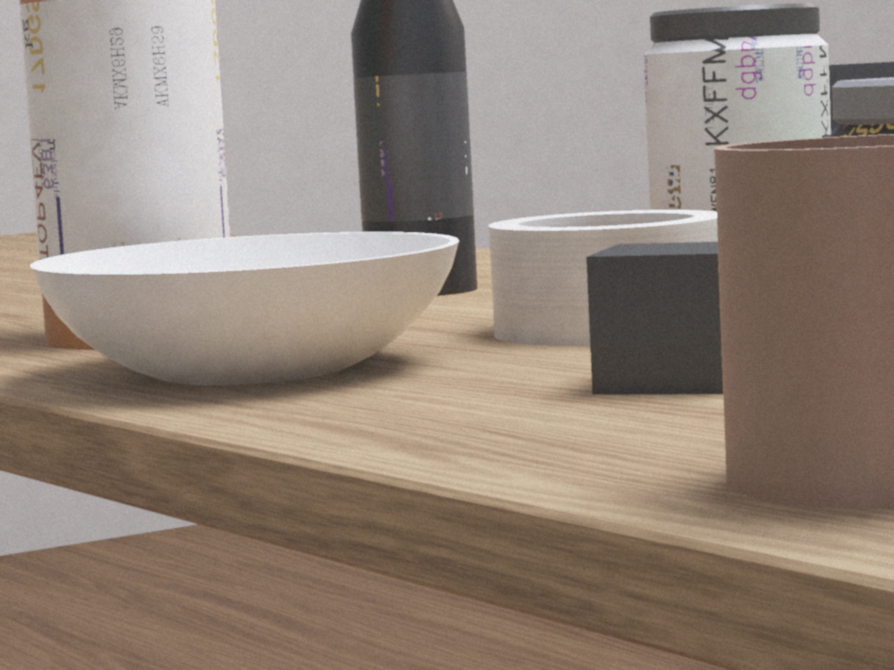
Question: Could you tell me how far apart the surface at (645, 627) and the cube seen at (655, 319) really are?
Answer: 21.9 centimeters

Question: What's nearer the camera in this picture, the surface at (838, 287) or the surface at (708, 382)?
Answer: The surface at (838, 287)

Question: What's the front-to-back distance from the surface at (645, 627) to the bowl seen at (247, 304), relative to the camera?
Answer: 23.8 centimeters

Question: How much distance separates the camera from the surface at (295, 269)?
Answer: 74.9 centimeters

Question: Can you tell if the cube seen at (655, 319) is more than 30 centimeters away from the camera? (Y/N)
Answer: Y

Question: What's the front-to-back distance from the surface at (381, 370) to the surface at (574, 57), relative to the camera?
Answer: 369.3 centimeters

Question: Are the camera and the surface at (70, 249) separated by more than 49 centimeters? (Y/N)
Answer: Y

